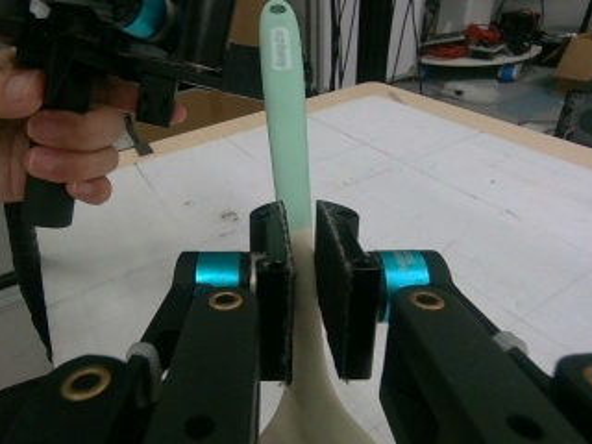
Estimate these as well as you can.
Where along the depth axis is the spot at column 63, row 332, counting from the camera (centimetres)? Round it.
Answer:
27
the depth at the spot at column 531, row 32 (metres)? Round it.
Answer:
2.90
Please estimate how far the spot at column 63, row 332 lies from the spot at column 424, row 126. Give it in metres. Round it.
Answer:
0.47
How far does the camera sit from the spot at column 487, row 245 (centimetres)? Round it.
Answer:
33
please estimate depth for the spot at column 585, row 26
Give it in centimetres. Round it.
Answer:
282
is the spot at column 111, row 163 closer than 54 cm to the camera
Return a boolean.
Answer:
true
